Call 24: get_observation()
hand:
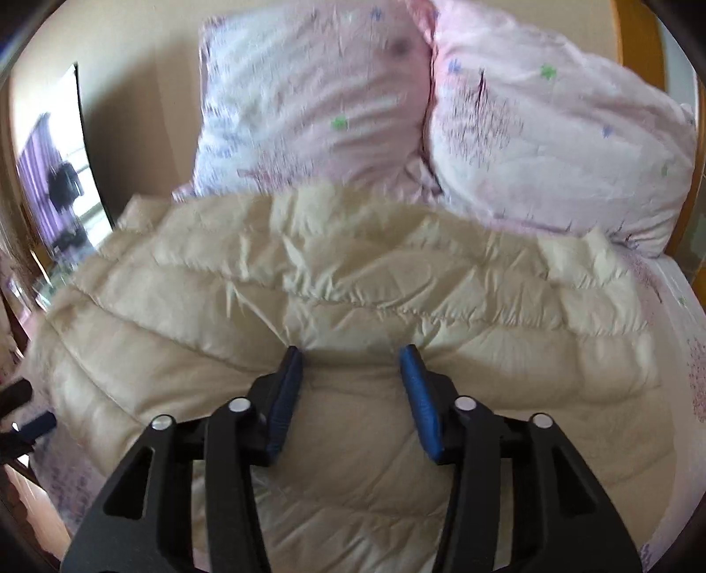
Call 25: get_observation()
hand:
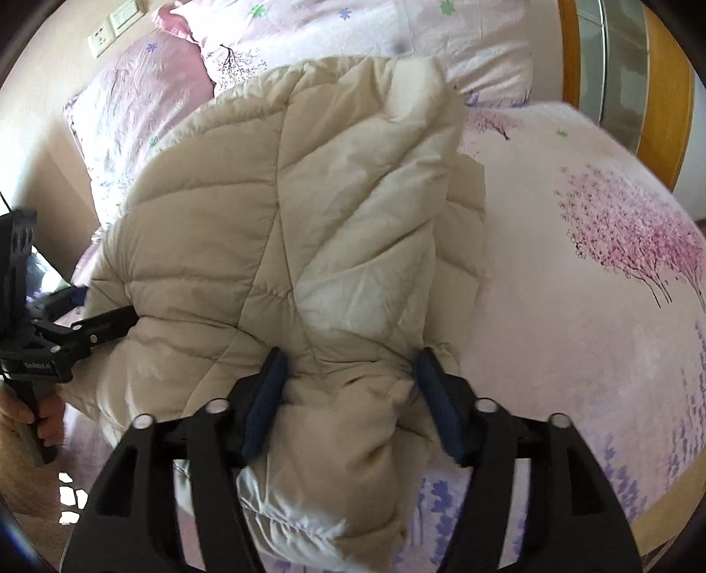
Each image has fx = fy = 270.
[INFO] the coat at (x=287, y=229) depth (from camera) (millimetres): 109
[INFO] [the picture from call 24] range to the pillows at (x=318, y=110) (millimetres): 310
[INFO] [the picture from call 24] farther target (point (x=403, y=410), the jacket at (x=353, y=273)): jacket at (x=353, y=273)
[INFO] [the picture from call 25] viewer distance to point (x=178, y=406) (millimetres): 92
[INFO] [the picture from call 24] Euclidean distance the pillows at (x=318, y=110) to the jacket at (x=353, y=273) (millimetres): 296
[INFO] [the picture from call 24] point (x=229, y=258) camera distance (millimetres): 148
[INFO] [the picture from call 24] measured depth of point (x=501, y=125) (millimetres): 264
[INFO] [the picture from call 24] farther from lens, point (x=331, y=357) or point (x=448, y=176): point (x=448, y=176)
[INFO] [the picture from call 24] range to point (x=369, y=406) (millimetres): 103
